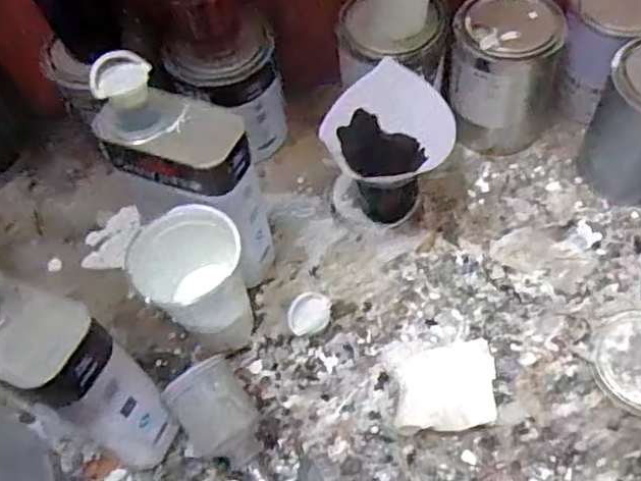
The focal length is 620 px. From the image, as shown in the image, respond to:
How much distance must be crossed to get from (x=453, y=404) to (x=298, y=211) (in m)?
0.26

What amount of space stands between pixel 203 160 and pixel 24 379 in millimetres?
184

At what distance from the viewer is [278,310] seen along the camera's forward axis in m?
0.59

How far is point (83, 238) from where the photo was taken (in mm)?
654

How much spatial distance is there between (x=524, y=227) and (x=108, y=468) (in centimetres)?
44.1

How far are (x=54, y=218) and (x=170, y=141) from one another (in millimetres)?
256

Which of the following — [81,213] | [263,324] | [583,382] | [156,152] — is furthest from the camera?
[81,213]

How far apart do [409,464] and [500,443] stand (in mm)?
77

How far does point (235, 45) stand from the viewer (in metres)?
0.60

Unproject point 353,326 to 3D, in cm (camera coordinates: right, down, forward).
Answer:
(3.0, 8.0, 57.4)

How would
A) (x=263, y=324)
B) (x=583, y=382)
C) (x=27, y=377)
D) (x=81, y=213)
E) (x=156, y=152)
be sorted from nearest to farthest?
(x=27, y=377) → (x=156, y=152) → (x=583, y=382) → (x=263, y=324) → (x=81, y=213)

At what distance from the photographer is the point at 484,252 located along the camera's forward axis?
600 millimetres

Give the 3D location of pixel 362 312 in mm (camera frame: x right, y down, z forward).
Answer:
(39, 67, 581)

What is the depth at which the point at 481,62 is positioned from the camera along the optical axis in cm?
58.4

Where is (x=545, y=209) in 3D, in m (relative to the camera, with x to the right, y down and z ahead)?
(0.229, -0.032, 0.620)

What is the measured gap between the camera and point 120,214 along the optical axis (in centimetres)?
65.4

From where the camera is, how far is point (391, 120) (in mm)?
576

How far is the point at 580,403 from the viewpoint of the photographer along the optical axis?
51.4 cm

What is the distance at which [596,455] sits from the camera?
19.27 inches

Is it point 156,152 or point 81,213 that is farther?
point 81,213

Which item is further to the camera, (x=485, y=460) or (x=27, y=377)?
(x=485, y=460)

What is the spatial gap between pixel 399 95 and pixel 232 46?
166mm
